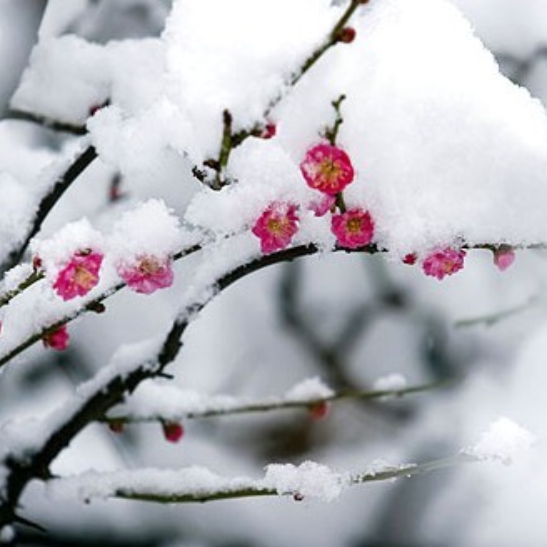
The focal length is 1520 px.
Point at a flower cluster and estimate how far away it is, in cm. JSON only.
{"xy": [331, 189], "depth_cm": 58.0}
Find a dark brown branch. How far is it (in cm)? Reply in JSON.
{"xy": [122, 389], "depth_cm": 73.6}
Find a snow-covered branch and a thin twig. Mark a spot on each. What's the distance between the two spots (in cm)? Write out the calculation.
Snow-covered branch: pixel (234, 487), depth ~ 66.7 cm
Thin twig: pixel (272, 491), depth ~ 64.1 cm
Offset across the image ~ 1.7 cm
Depth offset = 66.7 - 64.1 = 2.6 cm
Total distance = sqrt(offset across the image**2 + depth offset**2) = sqrt(1.7**2 + 2.6**2) = 3.1 cm
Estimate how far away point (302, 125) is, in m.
0.60
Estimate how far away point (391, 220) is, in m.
0.60
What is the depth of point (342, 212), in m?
0.60
